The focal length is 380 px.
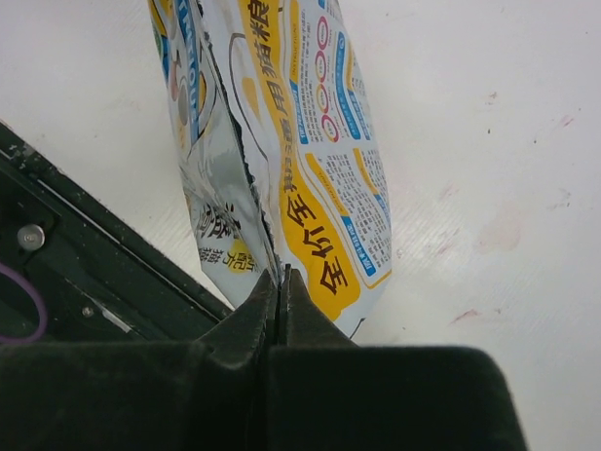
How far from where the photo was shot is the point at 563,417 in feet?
1.36

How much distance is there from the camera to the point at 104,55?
16.31 inches

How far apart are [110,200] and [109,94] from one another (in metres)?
0.12

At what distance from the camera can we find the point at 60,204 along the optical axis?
421mm

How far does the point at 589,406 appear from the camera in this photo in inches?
16.27

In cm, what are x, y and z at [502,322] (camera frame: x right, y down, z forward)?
(22.0, 10.6, 41.3)

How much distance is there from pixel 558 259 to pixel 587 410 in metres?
0.17

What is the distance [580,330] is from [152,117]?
52.1 centimetres

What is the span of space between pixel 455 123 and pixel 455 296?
0.19m

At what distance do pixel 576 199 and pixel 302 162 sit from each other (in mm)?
355

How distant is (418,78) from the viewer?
1.342ft

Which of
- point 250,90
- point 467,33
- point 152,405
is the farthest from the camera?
point 467,33

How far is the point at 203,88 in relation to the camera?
7.39 inches

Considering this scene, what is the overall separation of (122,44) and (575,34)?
19.20 inches

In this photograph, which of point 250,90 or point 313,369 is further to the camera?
point 250,90

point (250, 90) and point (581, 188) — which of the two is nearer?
point (250, 90)

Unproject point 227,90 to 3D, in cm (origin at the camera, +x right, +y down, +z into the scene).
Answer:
(-2.9, -5.5, 15.4)

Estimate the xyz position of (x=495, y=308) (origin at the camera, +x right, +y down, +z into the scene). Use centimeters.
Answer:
(21.2, 9.0, 41.3)

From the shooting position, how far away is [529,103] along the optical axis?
40.8 cm

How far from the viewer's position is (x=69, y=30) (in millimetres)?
414

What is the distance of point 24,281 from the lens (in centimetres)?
41.2

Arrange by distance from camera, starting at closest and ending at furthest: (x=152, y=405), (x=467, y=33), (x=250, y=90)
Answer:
(x=152, y=405) → (x=250, y=90) → (x=467, y=33)

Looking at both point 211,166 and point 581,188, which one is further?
point 581,188
